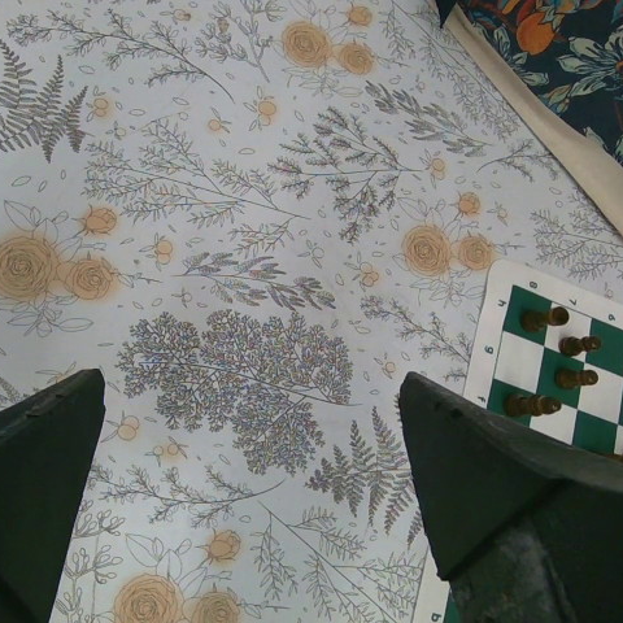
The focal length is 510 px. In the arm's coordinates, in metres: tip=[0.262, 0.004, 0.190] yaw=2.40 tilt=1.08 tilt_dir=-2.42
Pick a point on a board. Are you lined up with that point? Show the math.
Board: pixel (614, 415)
Where the gripper would land if lowered straight down: (194, 402)
Gap right in the picture ≈ 0.319 m
Gap up in the picture ≈ -0.006 m
Picture right, in the arm's axes = (cos(yaw), sin(yaw)) = (cos(2.40), sin(2.40)) = (-0.737, 0.675)
Picture up, in the arm's axes = (-sin(yaw), cos(yaw)) = (-0.675, -0.737)
Move = gap right · picture right + gap up · picture up = 0.319 · (-0.737, 0.675) + (-0.006) · (-0.675, -0.737) = (-0.231, 0.220) m
New position = tip + move = (0.262, 0.004) + (-0.231, 0.220) = (0.031, 0.224) m
Distance to move = √((-0.231)² + 0.220²) = 0.319 m
Lined up (within 0.02 m)? 0.319 ≥ 0.02, so no
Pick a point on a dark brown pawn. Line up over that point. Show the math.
Dark brown pawn: pixel (534, 321)
Where the gripper would land if lowered straight down: (194, 402)
Gap right in the picture ≈ 0.250 m
Gap up in the picture ≈ 0.063 m
Picture right, in the arm's axes = (cos(yaw), sin(yaw)) = (cos(2.40), sin(2.40)) = (-0.737, 0.675)
Picture up, in the arm's axes = (-sin(yaw), cos(yaw)) = (-0.675, -0.737)
Move = gap right · picture right + gap up · picture up = 0.250 · (-0.737, 0.675) + 0.063 · (-0.675, -0.737) = (-0.227, 0.122) m
New position = tip + move = (0.262, 0.004) + (-0.227, 0.122) = (0.035, 0.126) m
Distance to move = √((-0.227)² + 0.122²) = 0.258 m
Already lined up (within 0.02 m)? 0.258 ≥ 0.02, so no
